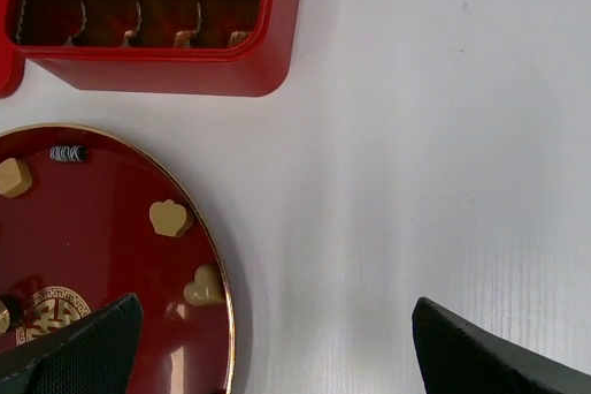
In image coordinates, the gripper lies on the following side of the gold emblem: right.
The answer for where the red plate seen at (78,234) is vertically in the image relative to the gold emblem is up.
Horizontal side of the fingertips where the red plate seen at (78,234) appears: left
